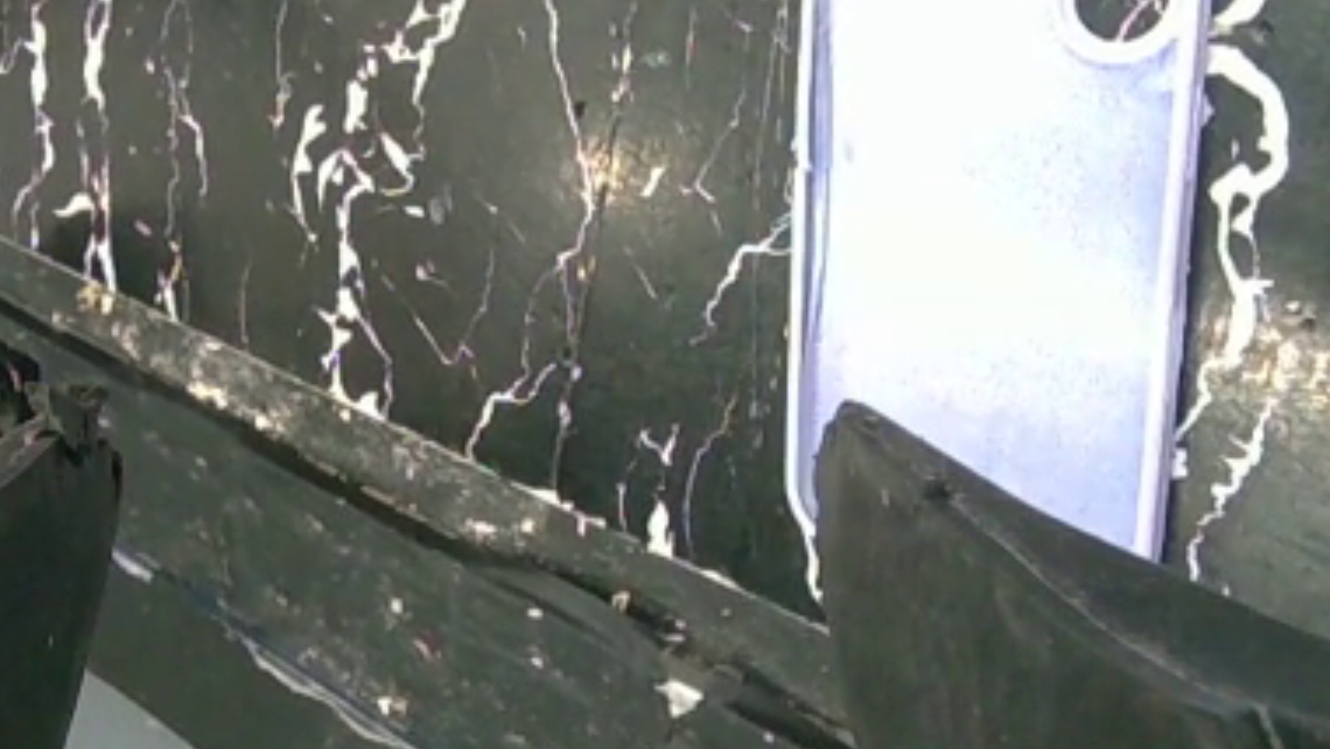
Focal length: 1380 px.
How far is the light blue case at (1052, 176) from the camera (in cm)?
27.1
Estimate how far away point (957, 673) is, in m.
0.104
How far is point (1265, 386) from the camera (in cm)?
24.7
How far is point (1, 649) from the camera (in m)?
0.112
